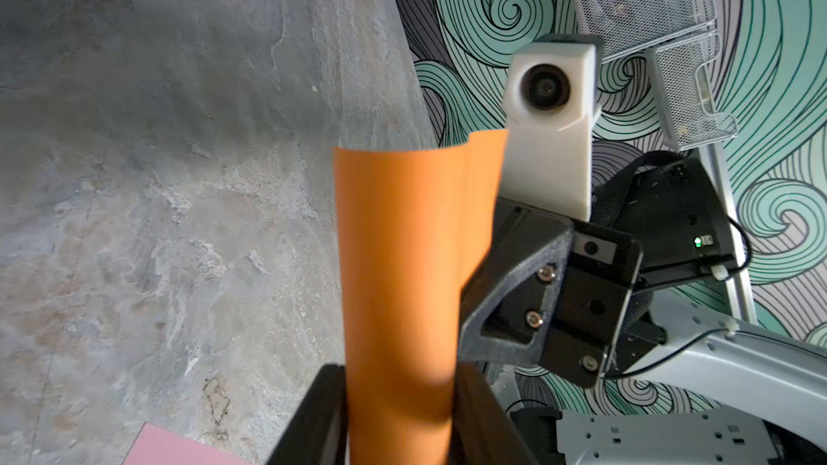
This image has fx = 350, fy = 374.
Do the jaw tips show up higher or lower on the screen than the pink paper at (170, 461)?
higher
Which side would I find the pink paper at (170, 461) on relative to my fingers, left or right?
left
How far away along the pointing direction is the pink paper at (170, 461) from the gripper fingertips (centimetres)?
5.5 cm
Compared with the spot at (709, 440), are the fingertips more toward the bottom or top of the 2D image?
top
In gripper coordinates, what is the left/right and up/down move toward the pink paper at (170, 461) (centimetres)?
left by 13.7 cm, down by 14.7 cm
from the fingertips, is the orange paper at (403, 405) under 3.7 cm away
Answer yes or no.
yes
